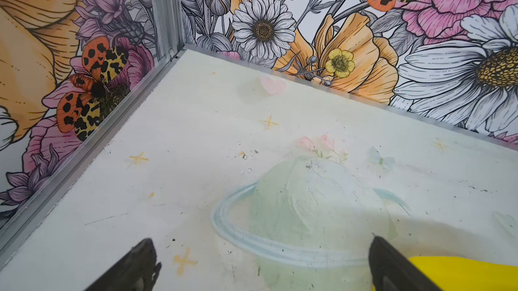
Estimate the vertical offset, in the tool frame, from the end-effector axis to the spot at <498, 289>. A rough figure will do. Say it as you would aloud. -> Fifteen centimetres down.
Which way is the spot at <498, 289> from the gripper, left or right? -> Right.
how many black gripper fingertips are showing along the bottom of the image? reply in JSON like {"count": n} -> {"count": 2}
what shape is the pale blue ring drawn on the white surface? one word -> oval
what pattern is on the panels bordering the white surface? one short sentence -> They have a colourful floral print with dark outlines.
